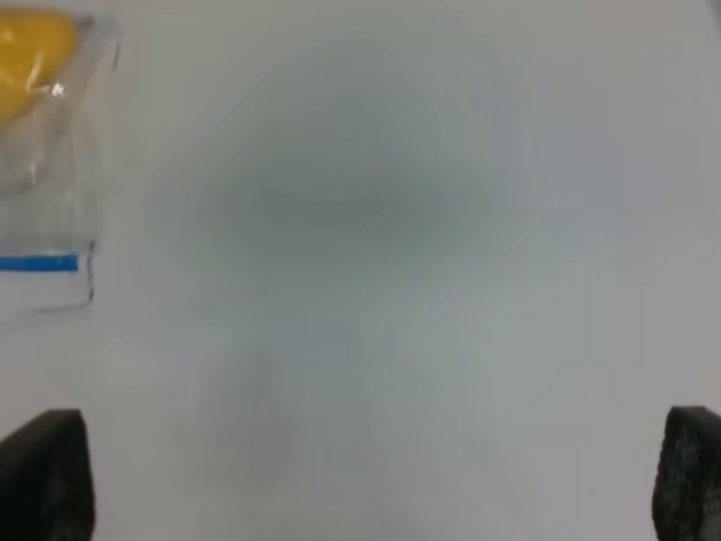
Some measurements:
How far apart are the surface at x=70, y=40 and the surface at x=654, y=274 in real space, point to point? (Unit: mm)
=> The vector from the surface at x=70, y=40 to the surface at x=654, y=274 has a length of 356 mm.
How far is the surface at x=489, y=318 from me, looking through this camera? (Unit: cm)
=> The camera is separated from the surface at x=489, y=318 by 40.3 cm.
